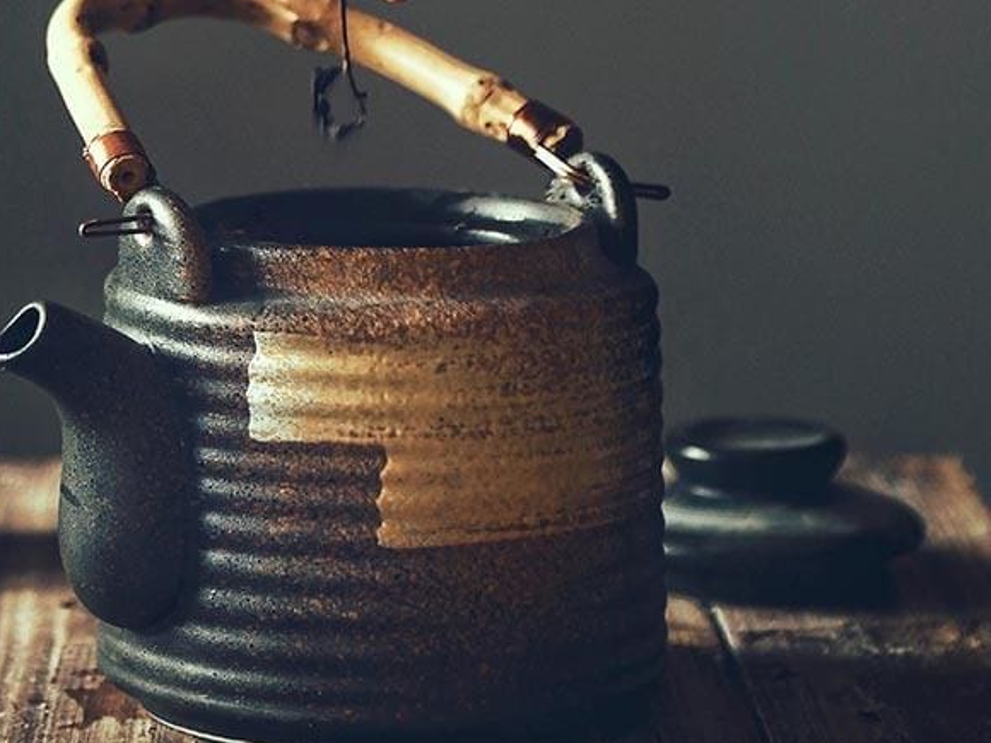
(1) am i right that the teapot lid is further from camera than the teapot @ [357, 426]
A. Yes B. No
Solution: A
(2) For the spot at pixel [356, 538] and the spot at pixel [909, 5], which is farther from the camera?
A. the spot at pixel [356, 538] B. the spot at pixel [909, 5]
Solution: B
(3) Looking at this photo, what's the depth of the spot at pixel [826, 508]?
A. 3715 millimeters B. 1872 millimeters C. 944 millimeters D. 7369 millimeters
Solution: C
(4) Between the teapot lid @ [776, 514] and the spot at pixel [909, 5], what's the distance?
A. 309 millimeters B. 438 millimeters
Solution: A
(5) Find the depth of the spot at pixel [870, 176].
A. 1214 millimeters B. 619 millimeters
Solution: A
